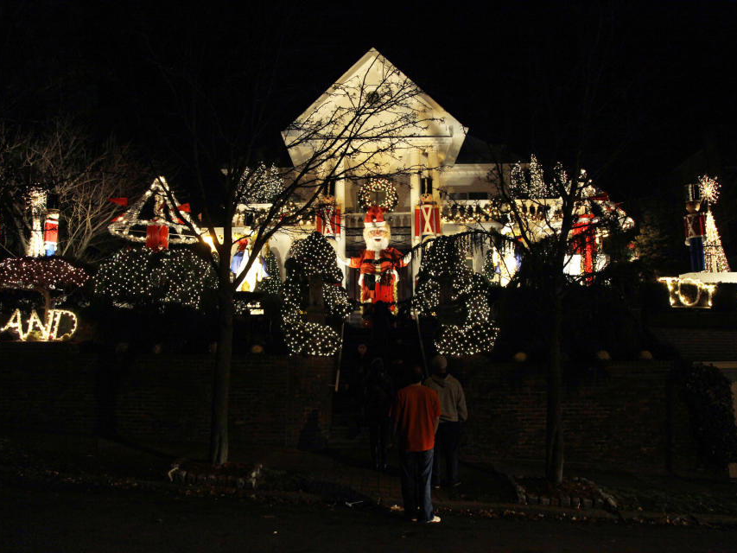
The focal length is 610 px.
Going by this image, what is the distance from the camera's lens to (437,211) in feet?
66.5

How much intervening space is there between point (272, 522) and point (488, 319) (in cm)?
710

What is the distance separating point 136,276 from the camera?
14737mm

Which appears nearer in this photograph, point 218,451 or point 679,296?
point 218,451

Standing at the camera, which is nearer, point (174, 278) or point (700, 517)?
point (700, 517)

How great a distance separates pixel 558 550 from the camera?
596 cm

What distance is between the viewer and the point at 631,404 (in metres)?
11.0

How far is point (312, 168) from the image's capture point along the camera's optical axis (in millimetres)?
9719

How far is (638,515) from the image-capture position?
24.9 feet

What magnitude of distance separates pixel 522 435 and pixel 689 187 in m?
13.9

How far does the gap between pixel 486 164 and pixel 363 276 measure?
721 centimetres

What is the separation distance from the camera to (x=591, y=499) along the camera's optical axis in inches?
309

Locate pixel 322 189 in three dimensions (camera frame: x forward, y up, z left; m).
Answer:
(11.01, 1.58, 0.83)

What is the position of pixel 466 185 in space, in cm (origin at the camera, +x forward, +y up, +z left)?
(2365, 354, -380)

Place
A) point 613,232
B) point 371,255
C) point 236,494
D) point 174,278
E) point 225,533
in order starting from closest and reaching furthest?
point 225,533 → point 236,494 → point 613,232 → point 174,278 → point 371,255

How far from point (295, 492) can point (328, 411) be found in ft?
10.8

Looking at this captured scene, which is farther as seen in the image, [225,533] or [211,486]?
[211,486]

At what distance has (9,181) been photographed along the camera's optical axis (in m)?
12.2

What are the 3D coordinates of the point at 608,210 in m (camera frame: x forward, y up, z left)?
(10.32, 1.12, -4.07)

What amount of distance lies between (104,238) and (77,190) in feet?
13.0

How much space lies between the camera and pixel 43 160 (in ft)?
62.6

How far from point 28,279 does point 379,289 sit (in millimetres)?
10037

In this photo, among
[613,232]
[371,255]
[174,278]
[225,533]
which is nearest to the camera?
[225,533]
